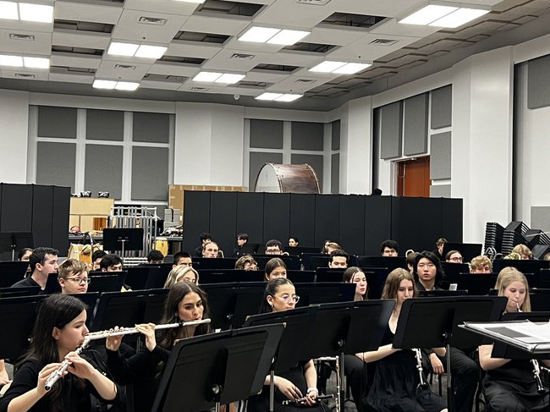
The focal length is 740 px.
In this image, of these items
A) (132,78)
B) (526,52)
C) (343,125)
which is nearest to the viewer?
(526,52)

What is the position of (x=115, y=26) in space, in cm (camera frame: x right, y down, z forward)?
(-269, -302, 1230)

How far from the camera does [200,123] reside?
2033 cm

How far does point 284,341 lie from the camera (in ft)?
13.0

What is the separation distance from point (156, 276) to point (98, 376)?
4.60 metres

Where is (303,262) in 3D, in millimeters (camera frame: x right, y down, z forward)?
(444, 890, 11689)

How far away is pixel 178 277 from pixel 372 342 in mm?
1462

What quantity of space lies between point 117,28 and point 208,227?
15.1ft

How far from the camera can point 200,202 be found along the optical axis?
1501cm

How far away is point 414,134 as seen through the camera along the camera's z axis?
1689cm

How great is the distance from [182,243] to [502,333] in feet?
39.9

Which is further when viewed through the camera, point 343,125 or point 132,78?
point 343,125

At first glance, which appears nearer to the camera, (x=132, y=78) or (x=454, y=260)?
(x=454, y=260)

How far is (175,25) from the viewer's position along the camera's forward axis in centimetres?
1200

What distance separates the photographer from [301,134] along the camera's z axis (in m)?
21.6

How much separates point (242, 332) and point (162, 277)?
14.9 ft

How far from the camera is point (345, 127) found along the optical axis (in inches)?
789

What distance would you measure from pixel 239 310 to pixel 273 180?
38.1 feet

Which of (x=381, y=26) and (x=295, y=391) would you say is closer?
(x=295, y=391)

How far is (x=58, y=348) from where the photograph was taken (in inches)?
135

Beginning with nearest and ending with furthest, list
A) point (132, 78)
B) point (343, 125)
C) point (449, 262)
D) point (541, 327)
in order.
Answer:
1. point (541, 327)
2. point (449, 262)
3. point (132, 78)
4. point (343, 125)

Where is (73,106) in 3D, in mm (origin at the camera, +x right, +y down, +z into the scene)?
(-5408, -2675, 19600)

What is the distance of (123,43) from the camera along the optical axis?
13.3m
